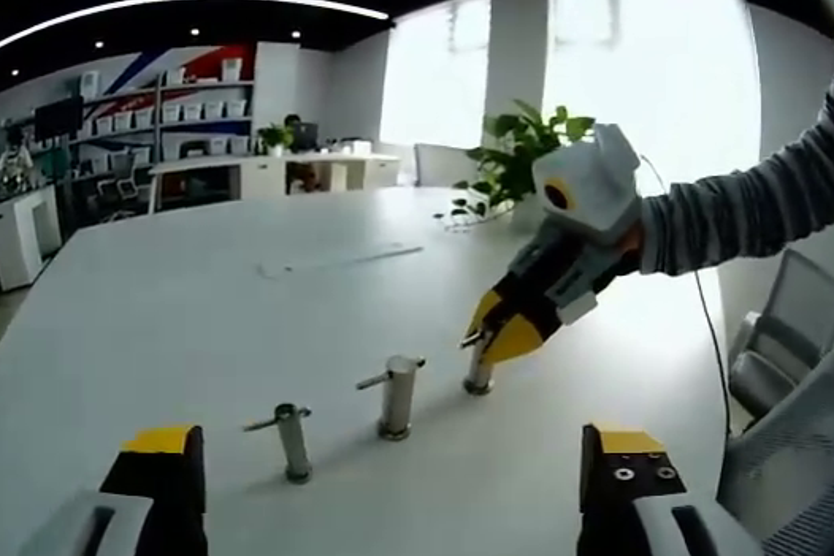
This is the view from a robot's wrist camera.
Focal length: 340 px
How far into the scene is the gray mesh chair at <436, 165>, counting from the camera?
68.8 inches.
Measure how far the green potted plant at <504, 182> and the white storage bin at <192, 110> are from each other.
195.2 inches.
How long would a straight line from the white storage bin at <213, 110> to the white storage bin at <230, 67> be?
29.9 inches.
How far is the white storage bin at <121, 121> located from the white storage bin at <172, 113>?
32.7 inches.
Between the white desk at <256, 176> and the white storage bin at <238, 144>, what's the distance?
96.3 inches.
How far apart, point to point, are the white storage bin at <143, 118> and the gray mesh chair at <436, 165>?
178.1 inches.
